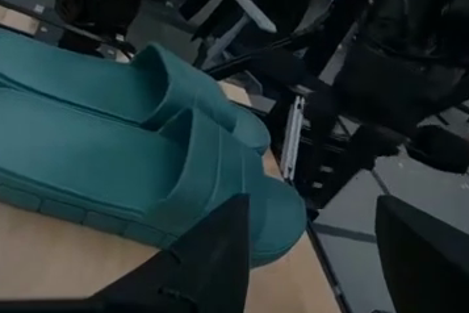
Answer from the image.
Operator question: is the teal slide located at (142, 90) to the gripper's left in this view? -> yes
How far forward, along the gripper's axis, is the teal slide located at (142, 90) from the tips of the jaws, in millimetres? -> The approach-axis offset between the TCP and the teal slide located at (142, 90) is 265 millimetres.
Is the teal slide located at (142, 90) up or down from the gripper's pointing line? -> In the gripper frame, pointing straight at the teal slide located at (142, 90) requires the gripper to move down.
